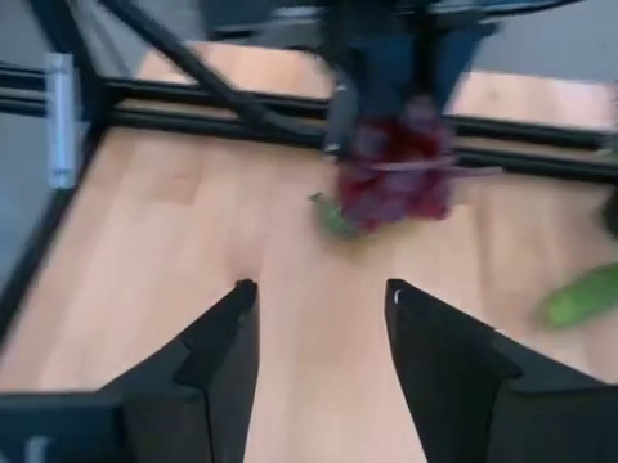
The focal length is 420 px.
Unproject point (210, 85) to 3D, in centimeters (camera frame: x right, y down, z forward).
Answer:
(-11.5, -17.0, 47.6)

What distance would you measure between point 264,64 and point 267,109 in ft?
0.480

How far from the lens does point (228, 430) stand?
68mm

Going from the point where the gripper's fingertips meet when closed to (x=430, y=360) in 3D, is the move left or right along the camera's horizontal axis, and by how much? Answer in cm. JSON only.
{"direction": "right", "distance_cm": 2.0}

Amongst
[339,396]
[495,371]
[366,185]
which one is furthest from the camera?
[339,396]

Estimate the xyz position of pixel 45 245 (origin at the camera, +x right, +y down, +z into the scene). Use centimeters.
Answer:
(-29.5, 1.5, 44.5)

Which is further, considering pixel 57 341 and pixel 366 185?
pixel 57 341

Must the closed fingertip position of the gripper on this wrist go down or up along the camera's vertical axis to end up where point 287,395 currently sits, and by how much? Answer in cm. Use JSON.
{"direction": "down", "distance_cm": 13.4}

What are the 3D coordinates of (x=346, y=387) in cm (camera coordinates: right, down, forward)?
(3.5, 14.7, 39.4)

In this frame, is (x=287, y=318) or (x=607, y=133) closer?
(x=287, y=318)

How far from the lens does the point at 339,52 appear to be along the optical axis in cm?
18.6

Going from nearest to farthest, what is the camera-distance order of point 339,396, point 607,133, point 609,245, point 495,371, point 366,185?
1. point 495,371
2. point 366,185
3. point 339,396
4. point 609,245
5. point 607,133

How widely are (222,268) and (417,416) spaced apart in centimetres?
37.8

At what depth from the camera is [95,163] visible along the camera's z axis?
0.508 metres

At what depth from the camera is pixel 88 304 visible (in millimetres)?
415

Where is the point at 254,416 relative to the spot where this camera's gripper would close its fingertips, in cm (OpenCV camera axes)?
(-5.4, 14.9, 26.5)

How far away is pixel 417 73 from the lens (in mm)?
202

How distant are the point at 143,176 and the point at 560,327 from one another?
0.496 metres

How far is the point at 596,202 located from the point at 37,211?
0.675 meters

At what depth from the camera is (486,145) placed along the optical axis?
1.828 ft

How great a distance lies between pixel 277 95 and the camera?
56.3cm

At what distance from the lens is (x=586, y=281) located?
1.418 feet

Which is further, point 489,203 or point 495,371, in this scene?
point 489,203

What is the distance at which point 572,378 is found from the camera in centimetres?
6.3

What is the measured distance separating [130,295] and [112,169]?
0.177m

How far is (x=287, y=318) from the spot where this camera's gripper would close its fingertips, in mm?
324

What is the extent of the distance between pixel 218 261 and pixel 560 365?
1.343 feet
